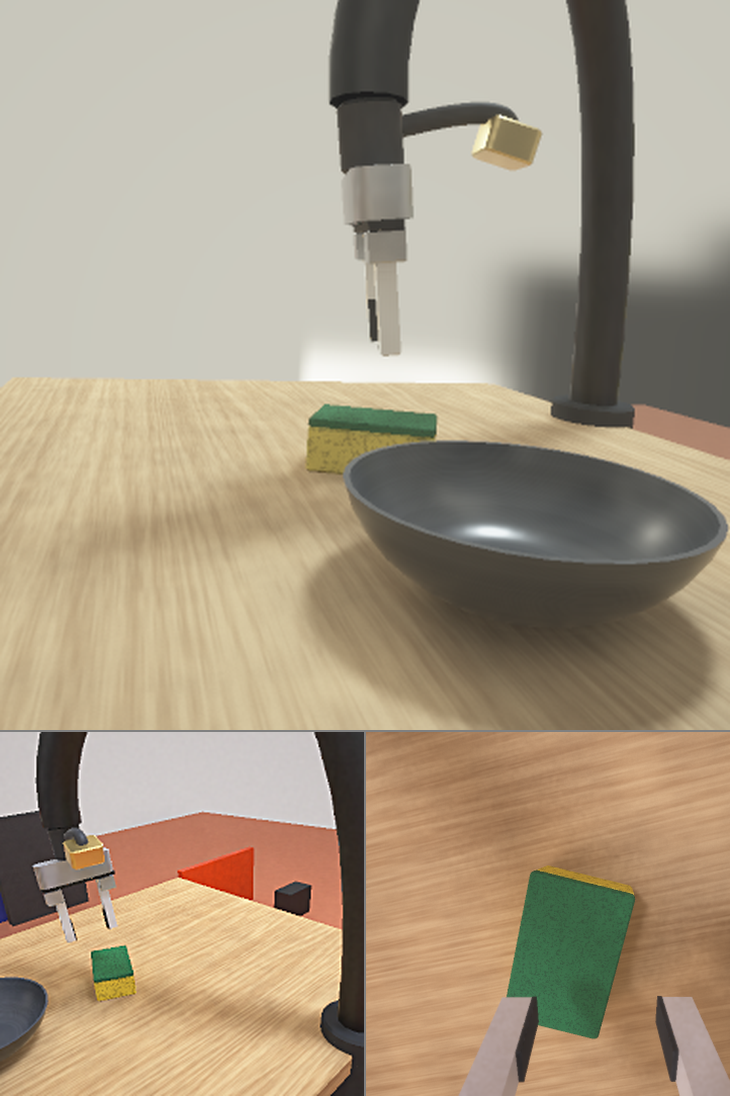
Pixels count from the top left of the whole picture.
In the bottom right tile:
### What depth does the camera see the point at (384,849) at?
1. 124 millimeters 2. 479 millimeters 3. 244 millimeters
3

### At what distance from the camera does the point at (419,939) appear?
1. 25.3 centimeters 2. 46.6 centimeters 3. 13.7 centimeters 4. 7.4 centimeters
1

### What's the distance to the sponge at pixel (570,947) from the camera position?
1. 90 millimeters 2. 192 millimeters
2

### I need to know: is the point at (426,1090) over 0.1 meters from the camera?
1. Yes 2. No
1

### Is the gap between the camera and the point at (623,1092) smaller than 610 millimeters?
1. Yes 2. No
1

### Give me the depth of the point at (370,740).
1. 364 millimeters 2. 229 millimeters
2

